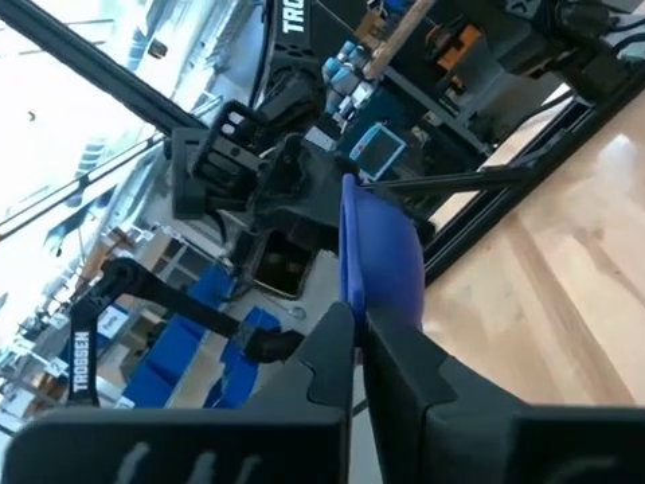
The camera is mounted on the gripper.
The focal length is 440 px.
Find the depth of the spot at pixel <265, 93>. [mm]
About 364 mm
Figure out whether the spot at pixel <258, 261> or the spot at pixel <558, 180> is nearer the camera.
The spot at pixel <258, 261>
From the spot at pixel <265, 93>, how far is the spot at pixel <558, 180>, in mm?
About 360 mm
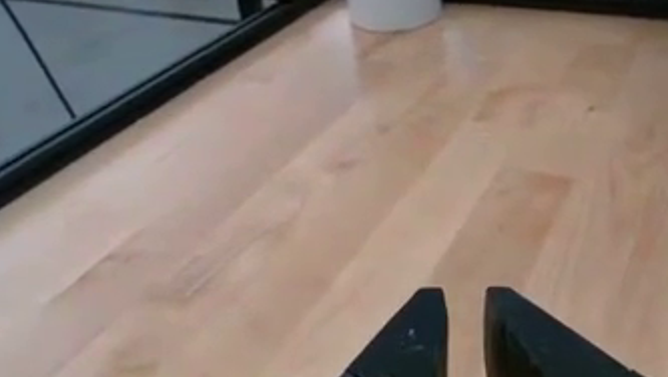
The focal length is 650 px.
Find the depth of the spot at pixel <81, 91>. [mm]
About 2901 mm
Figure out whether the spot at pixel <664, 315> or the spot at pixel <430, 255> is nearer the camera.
The spot at pixel <664, 315>
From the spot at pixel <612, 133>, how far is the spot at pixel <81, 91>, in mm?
About 2793 mm
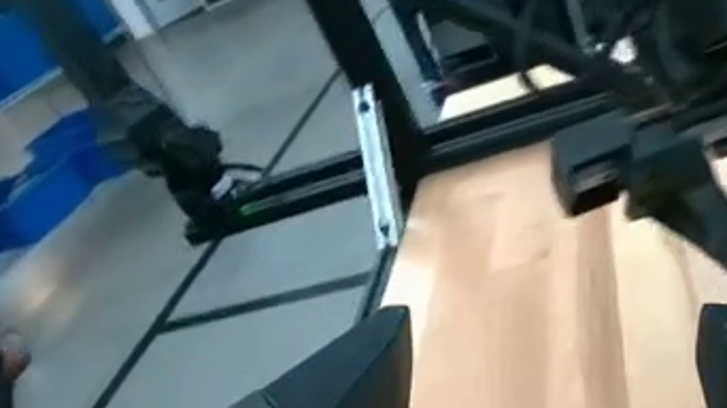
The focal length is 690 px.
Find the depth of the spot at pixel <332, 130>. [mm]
About 3352 mm
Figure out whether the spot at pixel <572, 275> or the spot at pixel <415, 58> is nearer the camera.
The spot at pixel <572, 275>
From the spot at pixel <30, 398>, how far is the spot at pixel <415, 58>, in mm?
About 1880 mm
